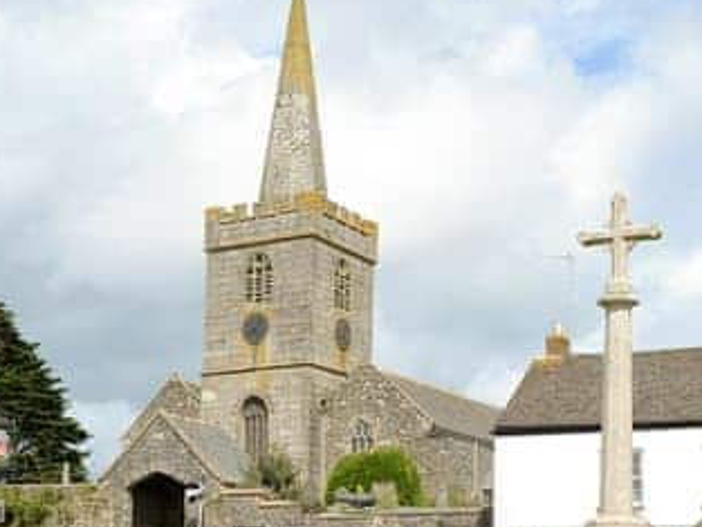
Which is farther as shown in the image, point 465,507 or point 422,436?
point 422,436

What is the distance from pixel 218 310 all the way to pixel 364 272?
24.4 ft

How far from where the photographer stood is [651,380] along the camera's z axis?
151 ft

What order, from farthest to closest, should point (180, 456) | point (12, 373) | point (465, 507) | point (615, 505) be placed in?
point (12, 373) > point (180, 456) > point (465, 507) > point (615, 505)

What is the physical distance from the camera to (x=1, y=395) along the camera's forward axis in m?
68.7

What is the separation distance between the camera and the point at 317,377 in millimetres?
69619

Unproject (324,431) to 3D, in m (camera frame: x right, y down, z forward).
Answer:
(-1.21, 7.57, 68.93)

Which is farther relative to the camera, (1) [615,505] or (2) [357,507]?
(2) [357,507]

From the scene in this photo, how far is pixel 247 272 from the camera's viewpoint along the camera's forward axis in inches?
2852

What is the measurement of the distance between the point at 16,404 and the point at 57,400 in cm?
272

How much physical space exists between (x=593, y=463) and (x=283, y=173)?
106 feet

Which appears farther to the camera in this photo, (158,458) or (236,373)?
(236,373)

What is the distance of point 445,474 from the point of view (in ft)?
207

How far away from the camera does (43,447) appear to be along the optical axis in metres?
71.0

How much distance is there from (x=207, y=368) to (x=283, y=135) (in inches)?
456

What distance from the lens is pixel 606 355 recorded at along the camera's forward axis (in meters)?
16.7

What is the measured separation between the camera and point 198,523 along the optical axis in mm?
50107

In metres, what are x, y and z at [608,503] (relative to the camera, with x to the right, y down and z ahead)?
(2.68, 2.49, 15.89)

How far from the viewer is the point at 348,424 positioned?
67847 millimetres

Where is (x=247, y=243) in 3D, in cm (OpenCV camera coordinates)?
(-487, -94, 7259)

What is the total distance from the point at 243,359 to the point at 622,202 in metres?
54.7

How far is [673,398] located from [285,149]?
32228mm

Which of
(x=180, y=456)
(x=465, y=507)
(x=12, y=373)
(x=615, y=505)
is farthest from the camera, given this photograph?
(x=12, y=373)
